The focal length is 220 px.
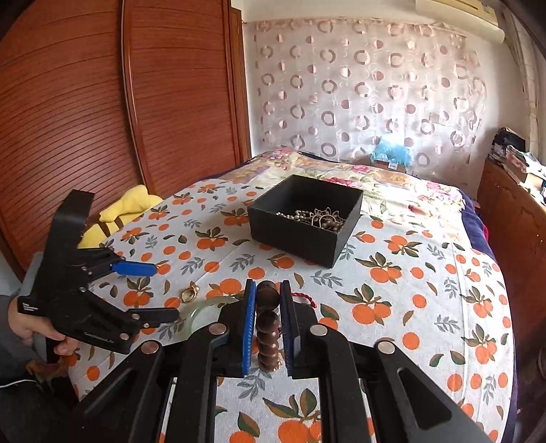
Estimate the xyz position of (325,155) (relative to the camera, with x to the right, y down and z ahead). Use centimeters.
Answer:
(53.6, -67.4, 211.6)

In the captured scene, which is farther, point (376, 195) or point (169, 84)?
point (376, 195)

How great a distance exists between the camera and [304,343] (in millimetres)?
74

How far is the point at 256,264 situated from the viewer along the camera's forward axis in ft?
0.917

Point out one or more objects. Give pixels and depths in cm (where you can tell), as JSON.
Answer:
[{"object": "wooden wardrobe", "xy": [91, 118]}, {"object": "box", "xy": [304, 221]}, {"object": "dark wooden bead bracelet", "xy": [268, 331]}, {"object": "patterned curtain", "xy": [376, 89], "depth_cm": 154.6}, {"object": "bed", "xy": [429, 278], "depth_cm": 23.1}]

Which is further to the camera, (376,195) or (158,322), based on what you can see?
(376,195)

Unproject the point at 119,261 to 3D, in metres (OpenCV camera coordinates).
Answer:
(-0.184, 0.046, 0.214)

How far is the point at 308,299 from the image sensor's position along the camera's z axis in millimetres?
226

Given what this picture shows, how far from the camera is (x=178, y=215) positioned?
398 mm

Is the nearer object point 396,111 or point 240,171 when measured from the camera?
point 240,171

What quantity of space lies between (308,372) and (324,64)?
87.55 inches

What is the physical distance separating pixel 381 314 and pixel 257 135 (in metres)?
2.422

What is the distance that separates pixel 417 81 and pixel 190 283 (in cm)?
215.7

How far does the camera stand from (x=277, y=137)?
7.403 feet

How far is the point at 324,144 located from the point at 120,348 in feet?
7.290

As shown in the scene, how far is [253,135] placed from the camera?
7.772 feet

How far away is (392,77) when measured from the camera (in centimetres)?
140.6

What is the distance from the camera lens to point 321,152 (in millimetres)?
2120
